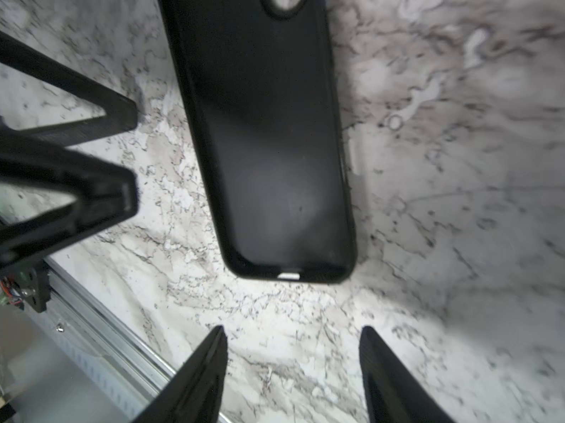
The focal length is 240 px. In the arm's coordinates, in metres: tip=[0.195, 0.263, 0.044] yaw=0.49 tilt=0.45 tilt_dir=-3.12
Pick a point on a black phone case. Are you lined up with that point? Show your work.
Black phone case: at (251, 52)
Where the gripper would land: (318, 291)
Gap right in the picture ~ -0.032 m
Gap up in the picture ~ 0.106 m
Picture right, in the arm's axes = (cos(yaw), sin(yaw)) = (cos(0.49), sin(0.49)) = (0.882, 0.471)
Picture up, in the arm's axes = (-sin(yaw), cos(yaw)) = (-0.471, 0.882)
Move = gap right * picture right + gap up * picture up = -0.032 * (0.882, 0.471) + 0.106 * (-0.471, 0.882) = (-0.078, 0.078) m
Goal = tip + move = (0.195, 0.263) + (-0.078, 0.078) = (0.117, 0.341) m
Length of the move = sqrt((-0.078)**2 + 0.078**2) = 0.110 m
Lined up (within 0.02 m)? 0.110 >= 0.02, so no
